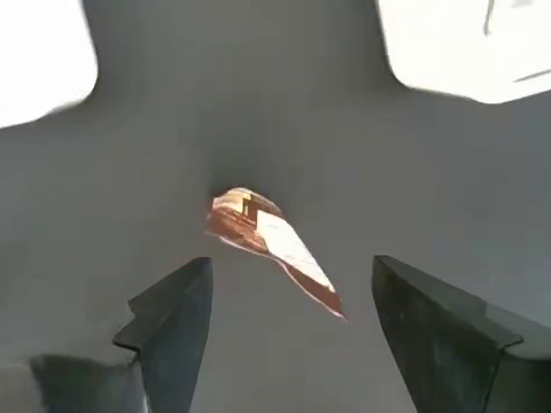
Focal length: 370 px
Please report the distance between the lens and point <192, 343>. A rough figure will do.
3 in
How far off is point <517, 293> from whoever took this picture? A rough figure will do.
13 in
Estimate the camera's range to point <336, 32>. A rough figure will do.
10 in
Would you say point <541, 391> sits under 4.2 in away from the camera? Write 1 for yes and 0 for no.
1
